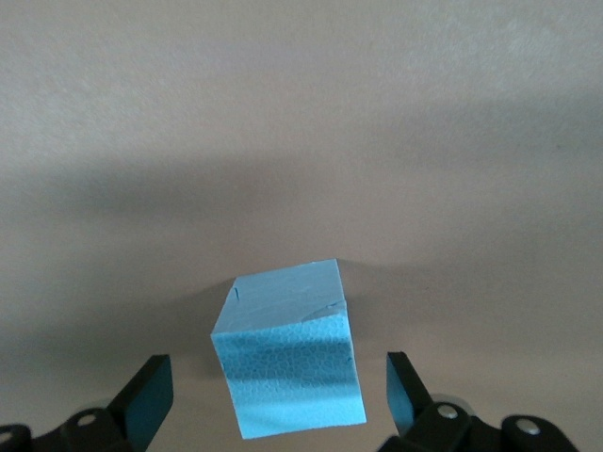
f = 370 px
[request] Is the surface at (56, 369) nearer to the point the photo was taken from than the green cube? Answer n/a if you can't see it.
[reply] n/a
